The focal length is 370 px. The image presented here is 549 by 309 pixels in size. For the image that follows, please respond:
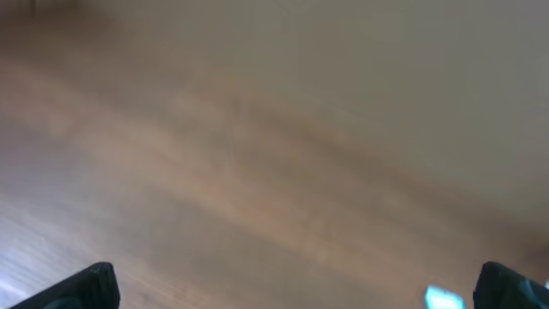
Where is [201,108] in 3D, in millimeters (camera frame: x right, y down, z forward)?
(-135, -86, 700)

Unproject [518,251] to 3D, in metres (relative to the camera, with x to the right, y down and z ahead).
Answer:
(0.532, 0.212, 0.763)

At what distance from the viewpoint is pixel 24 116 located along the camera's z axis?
52.6cm

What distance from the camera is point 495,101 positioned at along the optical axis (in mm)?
706

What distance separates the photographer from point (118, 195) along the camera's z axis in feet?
1.597

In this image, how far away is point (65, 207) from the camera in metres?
0.446

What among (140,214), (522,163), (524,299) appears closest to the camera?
(524,299)

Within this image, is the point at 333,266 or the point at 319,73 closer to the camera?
the point at 333,266

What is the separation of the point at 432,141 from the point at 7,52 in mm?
802

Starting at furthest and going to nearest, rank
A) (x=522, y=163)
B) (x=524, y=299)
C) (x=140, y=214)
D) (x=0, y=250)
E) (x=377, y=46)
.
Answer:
(x=522, y=163), (x=377, y=46), (x=140, y=214), (x=0, y=250), (x=524, y=299)

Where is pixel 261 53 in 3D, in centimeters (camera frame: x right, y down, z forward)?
(-2.5, -21.0, 77.1)

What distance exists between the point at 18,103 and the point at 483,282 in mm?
616

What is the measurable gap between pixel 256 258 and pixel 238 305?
72 millimetres

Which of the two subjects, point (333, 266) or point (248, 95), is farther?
point (248, 95)

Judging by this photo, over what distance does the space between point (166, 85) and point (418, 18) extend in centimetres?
48.8

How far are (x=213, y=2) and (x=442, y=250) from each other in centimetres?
65.1

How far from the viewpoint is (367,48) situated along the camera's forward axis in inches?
28.04

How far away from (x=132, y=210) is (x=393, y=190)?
50.6 cm

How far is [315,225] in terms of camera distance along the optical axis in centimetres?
58.5

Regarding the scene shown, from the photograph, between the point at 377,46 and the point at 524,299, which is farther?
the point at 377,46

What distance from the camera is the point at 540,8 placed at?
0.602 metres

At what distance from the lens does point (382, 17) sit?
26.55 inches

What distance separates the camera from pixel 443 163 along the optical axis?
80.8 cm
